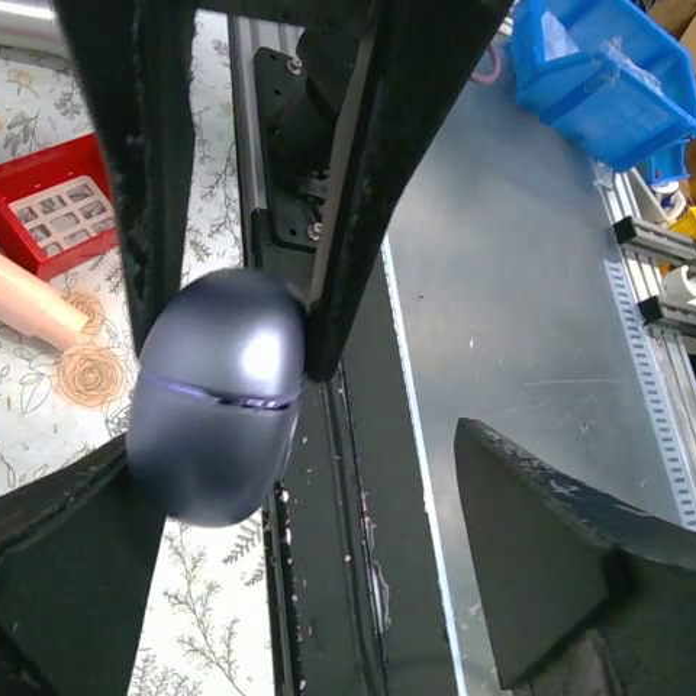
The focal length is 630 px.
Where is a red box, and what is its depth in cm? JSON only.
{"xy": [44, 245], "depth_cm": 38.9}
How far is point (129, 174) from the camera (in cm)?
9.8
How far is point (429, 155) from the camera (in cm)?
63.4
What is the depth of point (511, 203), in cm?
68.3
